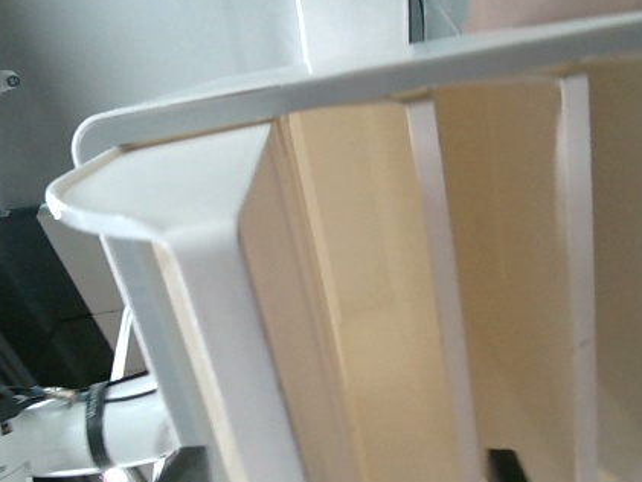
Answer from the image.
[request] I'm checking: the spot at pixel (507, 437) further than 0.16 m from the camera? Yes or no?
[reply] yes
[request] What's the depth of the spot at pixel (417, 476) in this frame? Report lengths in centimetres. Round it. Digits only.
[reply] 33
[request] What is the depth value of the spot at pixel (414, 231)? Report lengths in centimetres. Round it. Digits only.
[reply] 27
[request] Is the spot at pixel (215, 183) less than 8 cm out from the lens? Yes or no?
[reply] no
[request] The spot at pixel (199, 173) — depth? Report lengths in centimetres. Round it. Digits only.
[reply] 16
